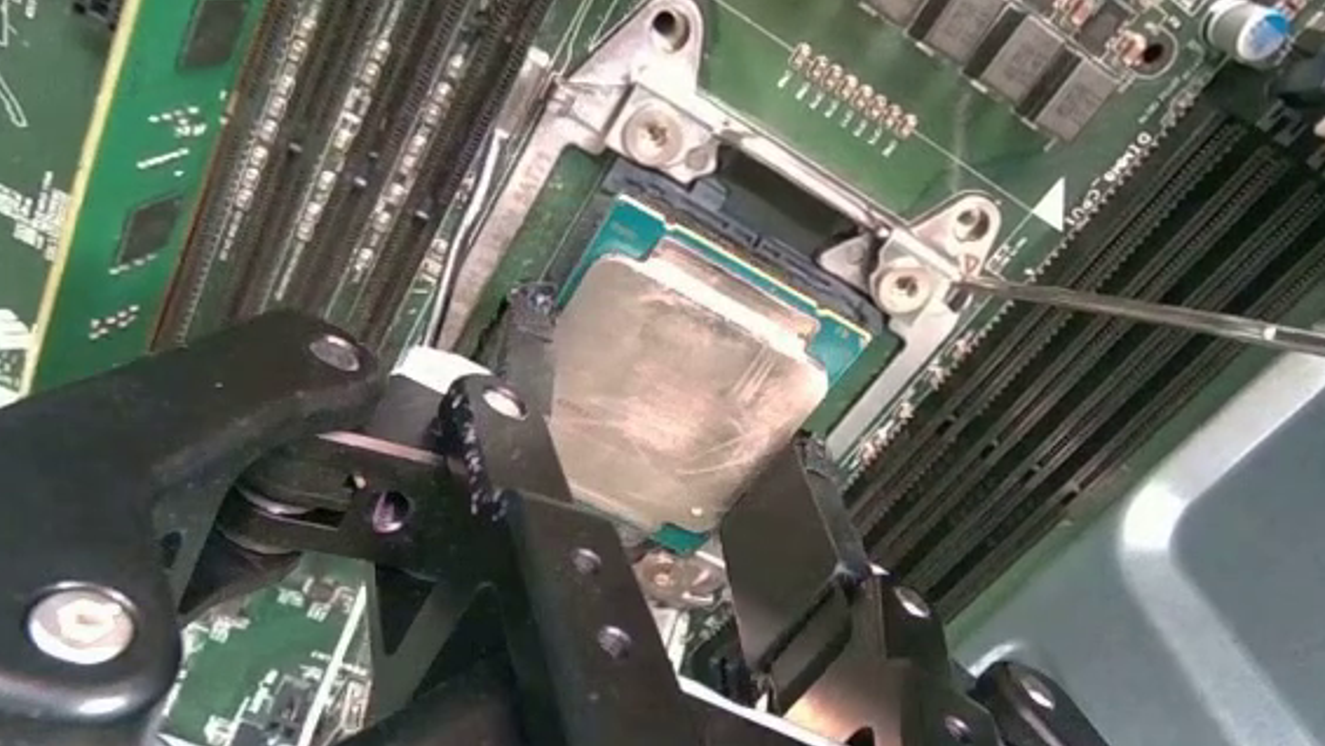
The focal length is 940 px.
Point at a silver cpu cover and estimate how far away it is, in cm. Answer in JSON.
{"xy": [685, 374], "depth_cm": 14.3}
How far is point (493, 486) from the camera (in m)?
0.095
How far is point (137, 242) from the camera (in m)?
0.128
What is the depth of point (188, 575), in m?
0.089
